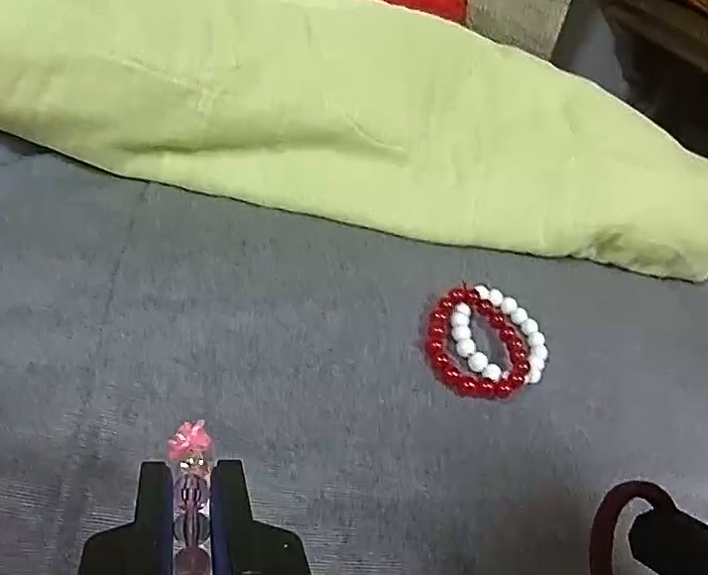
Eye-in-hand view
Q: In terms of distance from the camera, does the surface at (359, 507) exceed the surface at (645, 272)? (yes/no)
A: No.
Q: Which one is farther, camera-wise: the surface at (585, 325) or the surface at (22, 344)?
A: The surface at (585, 325).
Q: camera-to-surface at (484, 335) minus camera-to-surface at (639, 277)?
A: -0.151 metres.
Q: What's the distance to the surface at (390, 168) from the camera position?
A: 0.385 metres.
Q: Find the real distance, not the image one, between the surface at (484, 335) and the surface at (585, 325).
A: 0.096 metres.
